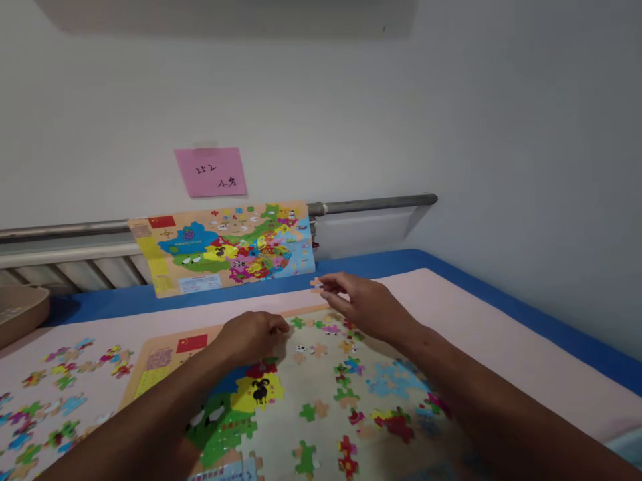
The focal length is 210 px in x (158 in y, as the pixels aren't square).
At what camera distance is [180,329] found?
379mm

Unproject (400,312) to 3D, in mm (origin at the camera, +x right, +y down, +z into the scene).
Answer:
(96, 120, 285)

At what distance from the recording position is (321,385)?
308 mm

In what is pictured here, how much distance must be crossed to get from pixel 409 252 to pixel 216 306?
22.88 inches

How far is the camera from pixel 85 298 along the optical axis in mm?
455

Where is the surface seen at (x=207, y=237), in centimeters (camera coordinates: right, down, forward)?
(-28.2, -1.1, 48.6)

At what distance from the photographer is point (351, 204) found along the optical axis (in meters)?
0.60

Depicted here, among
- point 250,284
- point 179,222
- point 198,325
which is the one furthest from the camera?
point 250,284

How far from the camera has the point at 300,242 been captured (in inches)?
22.46

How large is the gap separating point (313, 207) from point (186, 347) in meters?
0.49

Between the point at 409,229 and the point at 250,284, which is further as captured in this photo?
the point at 409,229

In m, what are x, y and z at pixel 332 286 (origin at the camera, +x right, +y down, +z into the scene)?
(0.018, 0.104, 0.366)

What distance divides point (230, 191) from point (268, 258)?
0.835 ft

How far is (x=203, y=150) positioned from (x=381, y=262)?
0.63m

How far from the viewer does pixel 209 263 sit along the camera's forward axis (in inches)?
19.65

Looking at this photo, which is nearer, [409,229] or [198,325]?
[198,325]

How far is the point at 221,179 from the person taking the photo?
487 millimetres

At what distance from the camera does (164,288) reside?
0.48 metres

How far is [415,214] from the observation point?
78.1 cm

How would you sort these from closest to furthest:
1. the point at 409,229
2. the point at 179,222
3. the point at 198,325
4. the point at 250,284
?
the point at 198,325
the point at 179,222
the point at 250,284
the point at 409,229

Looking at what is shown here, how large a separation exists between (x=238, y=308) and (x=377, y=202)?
0.51 metres

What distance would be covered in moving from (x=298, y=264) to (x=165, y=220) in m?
0.37

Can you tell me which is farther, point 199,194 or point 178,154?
point 199,194
